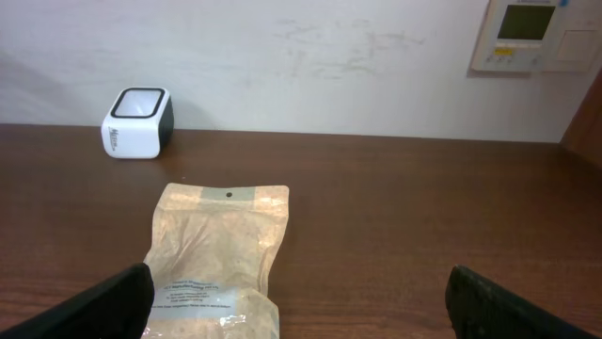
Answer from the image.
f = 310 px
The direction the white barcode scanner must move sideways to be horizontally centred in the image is right.
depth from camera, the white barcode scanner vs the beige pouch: farther
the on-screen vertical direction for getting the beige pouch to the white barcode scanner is up
